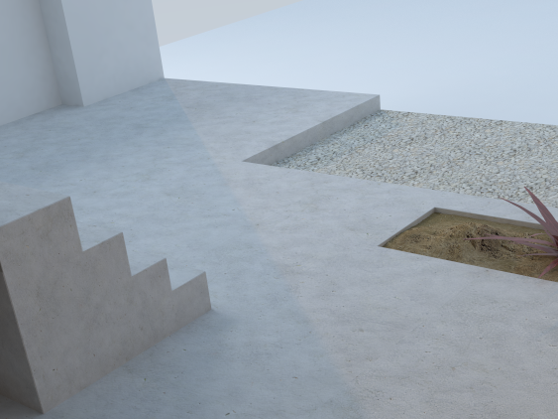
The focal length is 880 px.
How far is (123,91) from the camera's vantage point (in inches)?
312

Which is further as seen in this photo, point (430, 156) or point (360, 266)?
point (430, 156)

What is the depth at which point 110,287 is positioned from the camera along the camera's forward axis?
10.9 ft

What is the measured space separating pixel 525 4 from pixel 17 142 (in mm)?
9383

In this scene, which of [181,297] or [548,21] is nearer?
[181,297]

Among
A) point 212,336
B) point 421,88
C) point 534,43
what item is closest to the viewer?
point 212,336

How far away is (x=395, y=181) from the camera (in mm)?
5405

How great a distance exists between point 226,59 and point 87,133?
240 inches

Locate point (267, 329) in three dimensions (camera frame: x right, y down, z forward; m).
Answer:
(-0.05, 0.49, 3.59)

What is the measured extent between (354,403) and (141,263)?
107 centimetres

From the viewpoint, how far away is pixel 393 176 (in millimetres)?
5491

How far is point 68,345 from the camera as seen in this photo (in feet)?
10.5

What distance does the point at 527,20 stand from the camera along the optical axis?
12728 mm

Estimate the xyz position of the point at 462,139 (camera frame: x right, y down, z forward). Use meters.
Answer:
(1.22, -0.45, 6.02)

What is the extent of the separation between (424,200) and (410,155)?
112 cm

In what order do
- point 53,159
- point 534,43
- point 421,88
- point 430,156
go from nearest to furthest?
point 430,156
point 53,159
point 421,88
point 534,43

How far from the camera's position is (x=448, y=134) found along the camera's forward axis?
20.2 ft

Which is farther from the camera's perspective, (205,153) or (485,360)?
(205,153)

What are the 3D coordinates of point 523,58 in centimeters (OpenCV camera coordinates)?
(285, -173, 1073)

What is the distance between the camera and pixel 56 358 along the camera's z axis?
3.16 m

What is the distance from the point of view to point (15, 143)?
266 inches

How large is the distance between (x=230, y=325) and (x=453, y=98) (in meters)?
6.33

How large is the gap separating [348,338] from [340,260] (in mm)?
747
